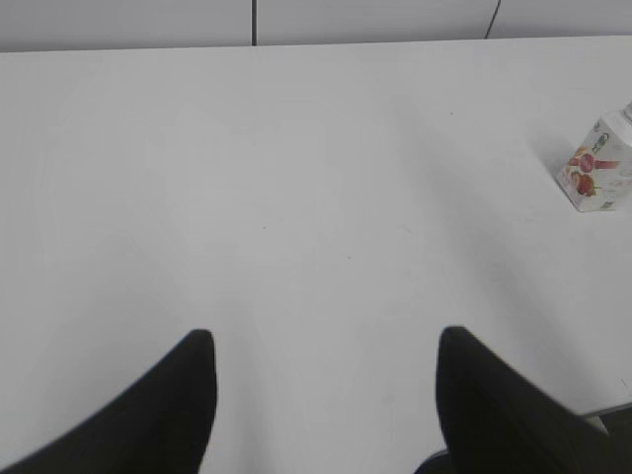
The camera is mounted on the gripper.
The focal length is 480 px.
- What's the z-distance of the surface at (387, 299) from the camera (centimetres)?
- I'd estimate 39.8 cm.
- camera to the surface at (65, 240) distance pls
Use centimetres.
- Its depth is about 41.1 cm.
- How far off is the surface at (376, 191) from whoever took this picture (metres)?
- About 0.480 m.
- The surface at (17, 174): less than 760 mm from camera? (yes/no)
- Yes
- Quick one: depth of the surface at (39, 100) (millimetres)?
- That's 528 mm.
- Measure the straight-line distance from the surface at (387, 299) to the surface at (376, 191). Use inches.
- Looks like 4.9 in.
